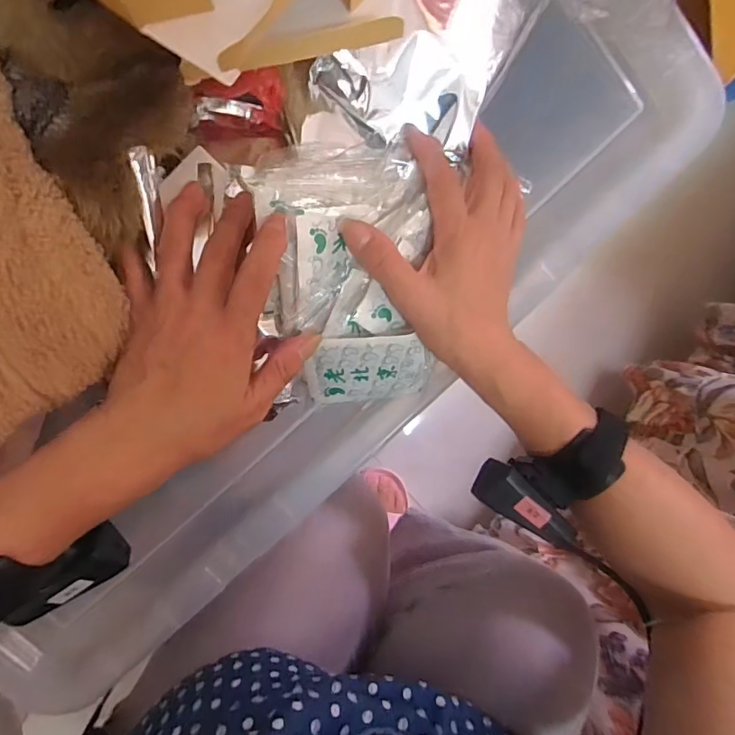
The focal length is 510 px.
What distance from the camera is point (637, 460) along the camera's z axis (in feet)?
1.015

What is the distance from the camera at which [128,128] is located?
10.75 inches

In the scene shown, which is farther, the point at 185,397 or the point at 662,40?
the point at 662,40

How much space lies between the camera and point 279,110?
12.71 inches

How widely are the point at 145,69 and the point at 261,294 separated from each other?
0.483ft

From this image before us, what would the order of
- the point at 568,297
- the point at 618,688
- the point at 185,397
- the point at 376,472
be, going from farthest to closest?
the point at 568,297, the point at 376,472, the point at 618,688, the point at 185,397

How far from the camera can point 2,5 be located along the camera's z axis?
24.6 cm

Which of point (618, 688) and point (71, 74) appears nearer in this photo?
point (71, 74)

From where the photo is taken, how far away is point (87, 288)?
0.843 ft

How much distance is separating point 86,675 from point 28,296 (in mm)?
286

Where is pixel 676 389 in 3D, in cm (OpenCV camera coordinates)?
(37.2, 2.7, 60.9)

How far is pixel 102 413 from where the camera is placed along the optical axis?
0.266 m

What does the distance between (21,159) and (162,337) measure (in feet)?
0.345

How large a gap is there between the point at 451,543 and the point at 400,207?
353 mm

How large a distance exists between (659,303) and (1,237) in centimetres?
88.9

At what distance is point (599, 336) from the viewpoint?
0.913 meters

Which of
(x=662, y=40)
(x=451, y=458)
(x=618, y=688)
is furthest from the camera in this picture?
(x=451, y=458)

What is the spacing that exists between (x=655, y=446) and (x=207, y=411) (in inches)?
22.58

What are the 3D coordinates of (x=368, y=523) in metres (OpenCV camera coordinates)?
(0.001, 0.130, 0.422)

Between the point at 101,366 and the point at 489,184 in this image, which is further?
the point at 489,184

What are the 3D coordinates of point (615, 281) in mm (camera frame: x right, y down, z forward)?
(427, -149, 872)

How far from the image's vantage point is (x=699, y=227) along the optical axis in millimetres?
755

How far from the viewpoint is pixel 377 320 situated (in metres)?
0.315
